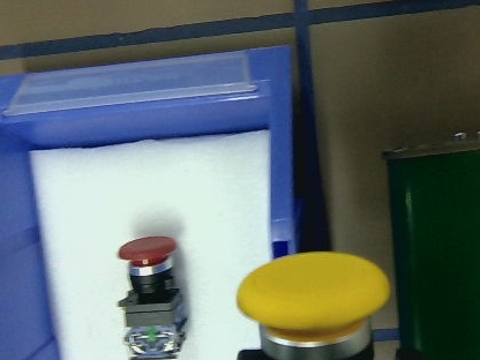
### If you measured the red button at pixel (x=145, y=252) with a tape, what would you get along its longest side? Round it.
3 cm

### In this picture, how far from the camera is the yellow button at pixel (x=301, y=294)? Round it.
14 cm

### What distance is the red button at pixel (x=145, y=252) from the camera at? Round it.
34 cm

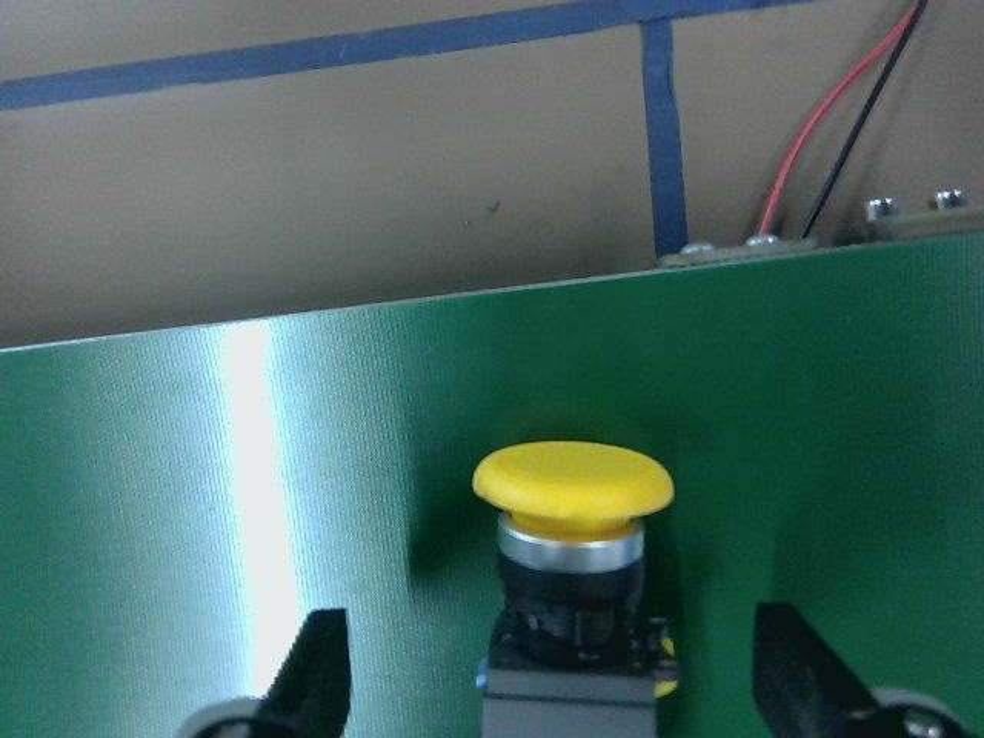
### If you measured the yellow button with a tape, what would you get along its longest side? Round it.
4 cm

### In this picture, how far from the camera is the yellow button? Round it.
14 cm

